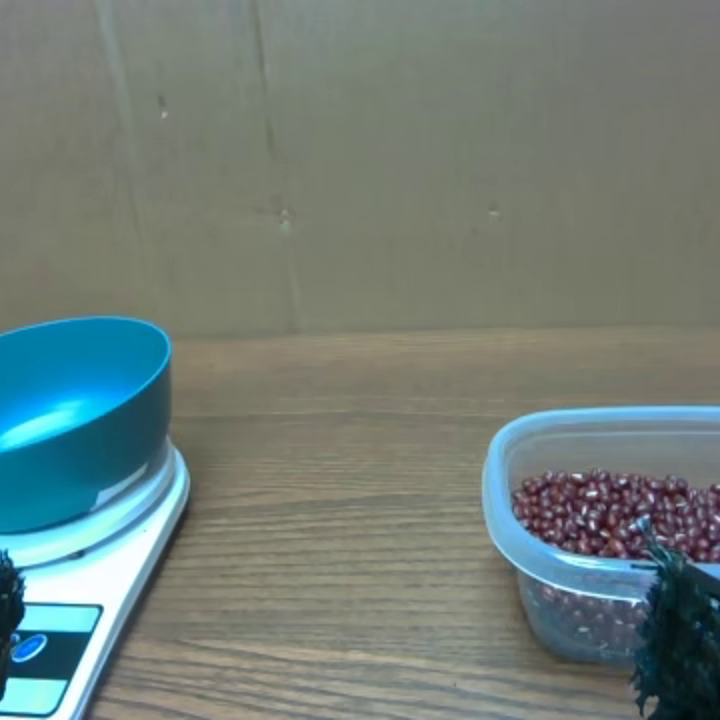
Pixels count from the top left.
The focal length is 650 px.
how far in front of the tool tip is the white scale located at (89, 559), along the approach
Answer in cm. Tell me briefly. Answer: Something like 19.5cm.
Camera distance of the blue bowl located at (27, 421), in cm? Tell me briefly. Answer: I'd say 43.7cm.
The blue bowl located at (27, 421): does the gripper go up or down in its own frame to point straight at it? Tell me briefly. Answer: It's down in the gripper's frame.
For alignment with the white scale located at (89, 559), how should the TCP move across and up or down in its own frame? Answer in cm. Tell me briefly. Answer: Shift 13.4cm left and 16.9cm down.
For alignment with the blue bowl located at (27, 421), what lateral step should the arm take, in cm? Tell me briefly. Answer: That's 21.3cm left.
